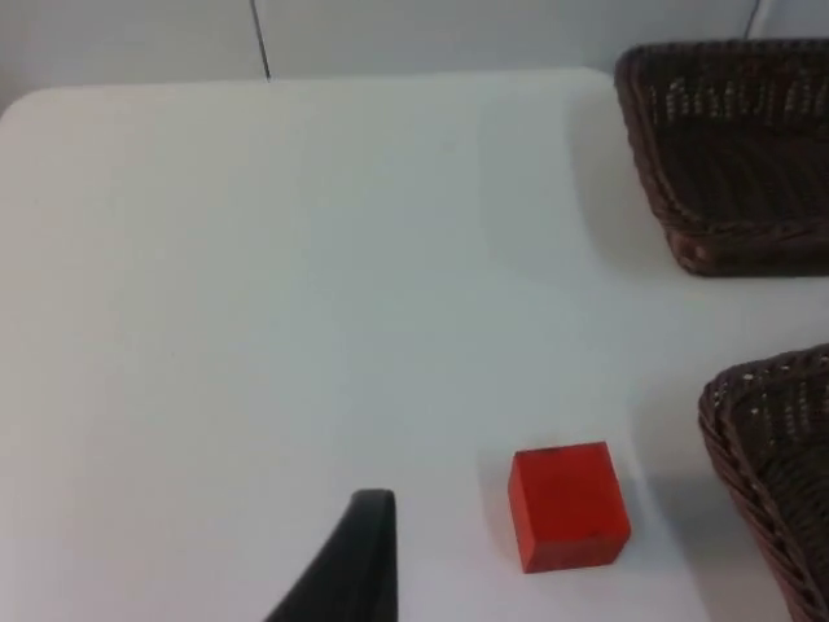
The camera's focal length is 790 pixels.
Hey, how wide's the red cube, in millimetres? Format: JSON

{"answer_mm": 59}

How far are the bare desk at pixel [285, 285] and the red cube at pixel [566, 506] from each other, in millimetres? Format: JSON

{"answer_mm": 247}

